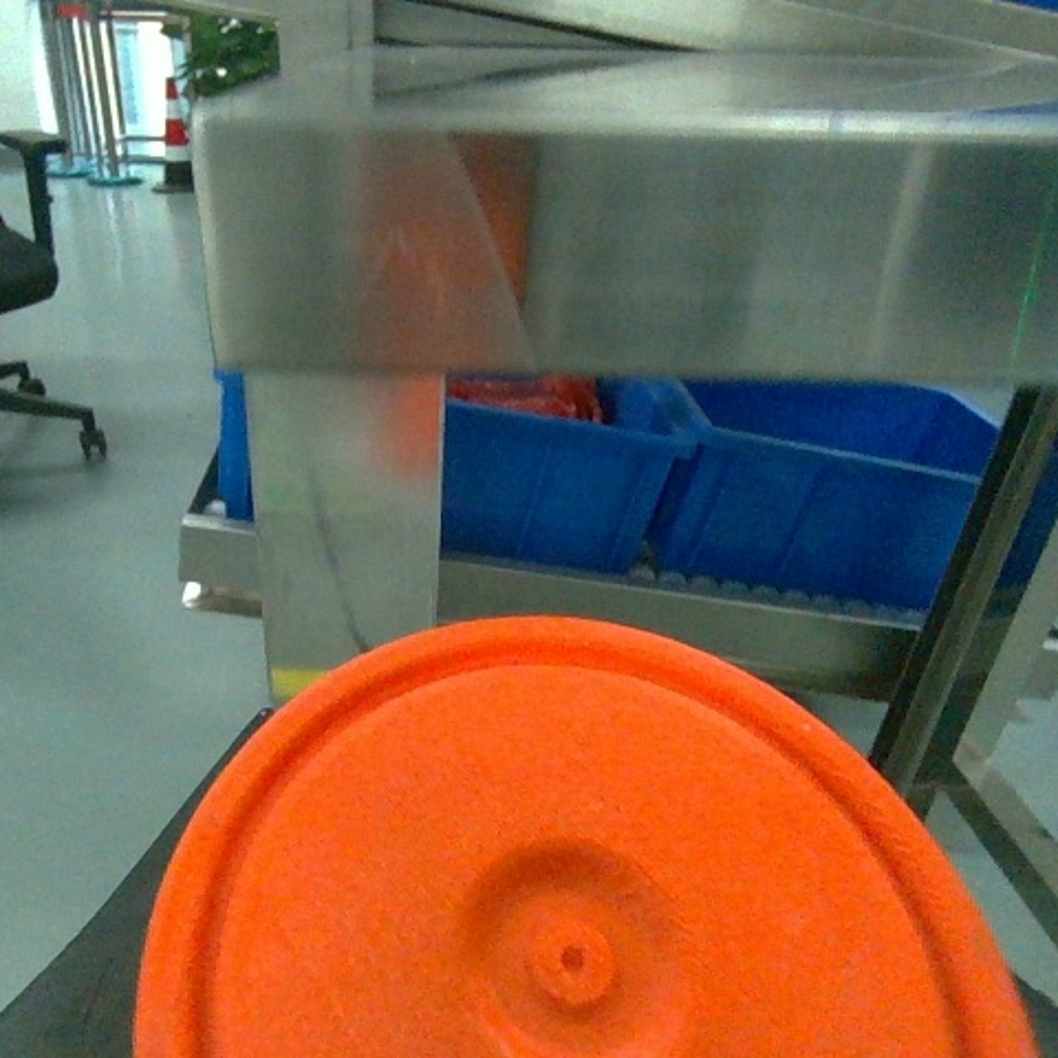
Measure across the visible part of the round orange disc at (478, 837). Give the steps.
Real size ≈ 5.9 cm
Edges: (181, 837), (933, 837)
Size in pixels = 933 - 181 = 752 px
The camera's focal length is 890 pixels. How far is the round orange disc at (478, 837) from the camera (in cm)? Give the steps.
Distance = focal length × real size / size in pixels = 890 × 5.9 / 752 = 7.0 cm
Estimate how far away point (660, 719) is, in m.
0.073
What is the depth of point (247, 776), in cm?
7.1
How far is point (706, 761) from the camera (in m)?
0.073
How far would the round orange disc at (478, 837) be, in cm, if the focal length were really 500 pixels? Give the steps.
Distance = focal length × real size / size in pixels = 500 × 5.9 / 752 = 3.9 cm
